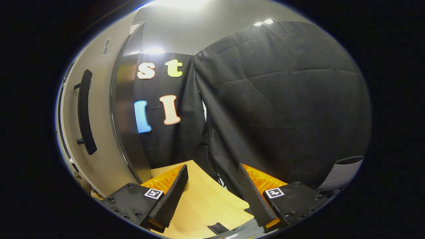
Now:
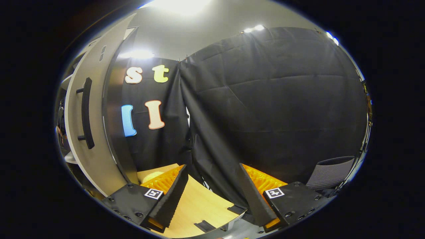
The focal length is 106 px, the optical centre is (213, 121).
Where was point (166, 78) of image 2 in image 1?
[180, 72]
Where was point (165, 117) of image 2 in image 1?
[181, 111]
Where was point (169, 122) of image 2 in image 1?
[184, 117]
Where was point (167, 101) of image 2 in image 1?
[183, 95]
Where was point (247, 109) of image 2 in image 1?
[268, 103]
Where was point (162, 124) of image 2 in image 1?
[178, 119]
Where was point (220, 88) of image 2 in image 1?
[238, 81]
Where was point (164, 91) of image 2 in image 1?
[179, 85]
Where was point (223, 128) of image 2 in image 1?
[242, 123]
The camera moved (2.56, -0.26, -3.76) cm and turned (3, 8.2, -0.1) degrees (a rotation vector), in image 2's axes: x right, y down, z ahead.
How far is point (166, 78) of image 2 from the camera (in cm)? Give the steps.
Same point in image 1: (180, 72)
Lens distortion: too large to triangulate
Estimated depth ≈ 100.2 cm
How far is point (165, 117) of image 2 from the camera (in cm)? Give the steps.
Same point in image 1: (181, 111)
Lens distortion: small
Without the rotation = (181, 111) rotated by (-3, -8.2, 0.1) degrees = (164, 116)
Parallax in x = 164 − 165 = -1 px, too small to triangulate
Estimated depth ≈ 98.9 cm
